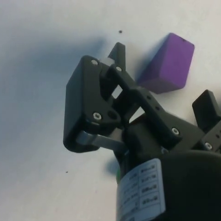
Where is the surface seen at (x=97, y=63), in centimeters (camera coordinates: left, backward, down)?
(0.8, -17.8, -3.0)

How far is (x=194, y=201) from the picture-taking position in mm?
101

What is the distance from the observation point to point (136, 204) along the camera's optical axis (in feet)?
0.358

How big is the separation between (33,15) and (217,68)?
0.168m

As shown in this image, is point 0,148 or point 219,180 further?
point 0,148

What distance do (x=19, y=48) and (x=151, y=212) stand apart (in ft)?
0.582

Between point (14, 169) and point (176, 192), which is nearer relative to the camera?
point (176, 192)

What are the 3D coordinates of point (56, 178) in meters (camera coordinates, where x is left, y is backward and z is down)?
(0.063, -0.334, 0.080)

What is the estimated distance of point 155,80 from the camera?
234mm

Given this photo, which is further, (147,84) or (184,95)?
(184,95)

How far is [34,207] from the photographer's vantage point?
1.196 ft

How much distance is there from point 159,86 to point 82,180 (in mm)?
163

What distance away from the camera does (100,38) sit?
0.232 meters

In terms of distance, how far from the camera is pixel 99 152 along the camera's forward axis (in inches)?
12.44

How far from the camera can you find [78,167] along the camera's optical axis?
0.327m

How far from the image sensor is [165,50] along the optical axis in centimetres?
23.1

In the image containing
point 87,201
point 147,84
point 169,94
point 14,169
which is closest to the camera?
point 147,84

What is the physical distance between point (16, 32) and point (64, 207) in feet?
0.797

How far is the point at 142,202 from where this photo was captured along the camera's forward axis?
10.7 cm

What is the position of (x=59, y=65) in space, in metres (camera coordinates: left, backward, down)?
(0.043, -0.243, -0.038)

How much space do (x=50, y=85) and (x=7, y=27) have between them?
0.058 metres

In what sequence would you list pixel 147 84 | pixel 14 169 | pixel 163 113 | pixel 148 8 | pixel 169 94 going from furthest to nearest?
pixel 14 169 → pixel 169 94 → pixel 147 84 → pixel 148 8 → pixel 163 113
